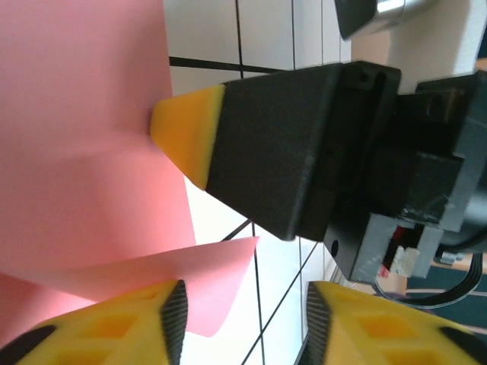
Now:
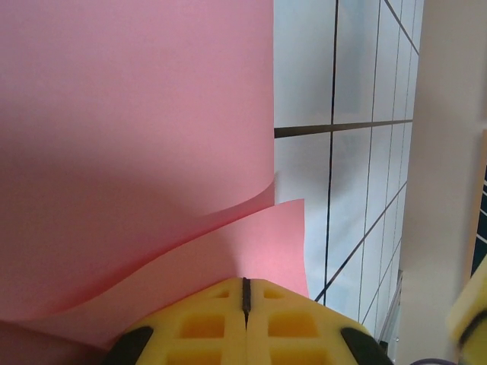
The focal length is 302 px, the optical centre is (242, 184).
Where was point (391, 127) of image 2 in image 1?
hidden
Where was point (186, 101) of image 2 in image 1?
[58, 14]
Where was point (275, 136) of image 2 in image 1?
[170, 64]
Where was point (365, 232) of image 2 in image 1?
hidden
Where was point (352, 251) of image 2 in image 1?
hidden
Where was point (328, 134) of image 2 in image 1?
[237, 72]
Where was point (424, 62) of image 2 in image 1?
hidden
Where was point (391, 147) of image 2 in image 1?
hidden
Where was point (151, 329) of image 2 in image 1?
on the gripper
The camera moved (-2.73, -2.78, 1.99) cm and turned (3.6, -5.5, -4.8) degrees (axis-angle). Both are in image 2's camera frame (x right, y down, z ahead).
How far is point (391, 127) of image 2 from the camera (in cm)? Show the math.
Same point in image 1: hidden, so can't triangulate
Depth ~ 32.9 cm
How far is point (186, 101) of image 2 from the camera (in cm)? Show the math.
Same point in image 1: (58, 14)
Lens distortion: small
Without the rotation = (58, 14) rotated by (-3.6, 5.5, 4.8) degrees = (113, 33)
Disparity in x = 113 - 186 = -73 px
Pixels from centre = 113 - 242 = -129 px
Depth = (focal length * move right - pixels from centre * move ahead) / disparity = (302 * (-2.73) - (-129) * 1.99) / (-73) = (-824.46 - (-256.71)) / (-73) = -567.75 / (-73) = 7.8 cm
